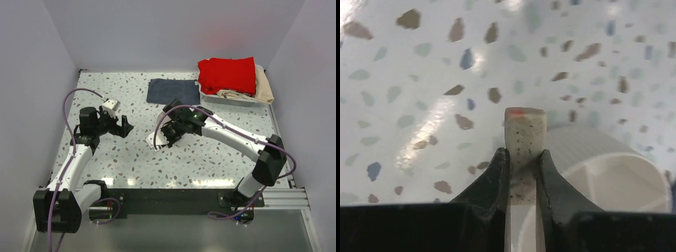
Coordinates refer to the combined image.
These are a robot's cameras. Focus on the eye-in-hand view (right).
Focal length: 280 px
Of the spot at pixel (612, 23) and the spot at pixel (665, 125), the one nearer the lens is the spot at pixel (612, 23).
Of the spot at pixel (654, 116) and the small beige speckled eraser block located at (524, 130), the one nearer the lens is the small beige speckled eraser block located at (524, 130).
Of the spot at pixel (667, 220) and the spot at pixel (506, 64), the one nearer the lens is the spot at pixel (667, 220).
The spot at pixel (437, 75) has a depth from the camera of 254 millimetres.
